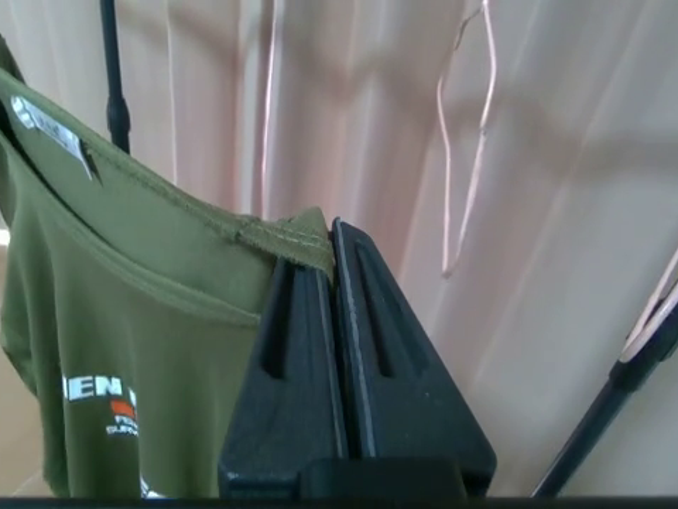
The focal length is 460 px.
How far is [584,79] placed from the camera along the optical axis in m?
0.576

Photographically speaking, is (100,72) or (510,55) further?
(100,72)

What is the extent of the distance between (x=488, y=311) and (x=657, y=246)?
0.844 feet

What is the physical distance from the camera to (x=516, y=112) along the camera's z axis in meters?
0.625

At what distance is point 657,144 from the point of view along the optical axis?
1.918ft

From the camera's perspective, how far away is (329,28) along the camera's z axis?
25.42 inches

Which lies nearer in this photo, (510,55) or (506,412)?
(510,55)

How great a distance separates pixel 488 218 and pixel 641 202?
0.190 m

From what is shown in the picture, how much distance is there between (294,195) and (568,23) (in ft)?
1.499

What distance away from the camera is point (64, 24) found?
2.690 ft

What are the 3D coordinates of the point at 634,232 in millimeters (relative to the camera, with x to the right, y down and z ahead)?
(392, -29, 647)

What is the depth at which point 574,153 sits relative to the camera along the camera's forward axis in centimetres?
62.3

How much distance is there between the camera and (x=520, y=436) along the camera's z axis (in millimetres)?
940

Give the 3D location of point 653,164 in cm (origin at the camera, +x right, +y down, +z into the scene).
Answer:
(38.4, -11.0, 59.8)

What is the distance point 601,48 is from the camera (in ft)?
1.819

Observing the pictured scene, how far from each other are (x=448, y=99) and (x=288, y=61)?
23.8 centimetres

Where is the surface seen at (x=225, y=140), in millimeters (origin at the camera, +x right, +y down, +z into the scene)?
(-207, -205, 807)

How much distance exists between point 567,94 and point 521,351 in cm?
43.7

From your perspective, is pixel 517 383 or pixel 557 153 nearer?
pixel 557 153

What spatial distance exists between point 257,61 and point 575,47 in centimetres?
44.6

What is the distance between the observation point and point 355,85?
0.688 m
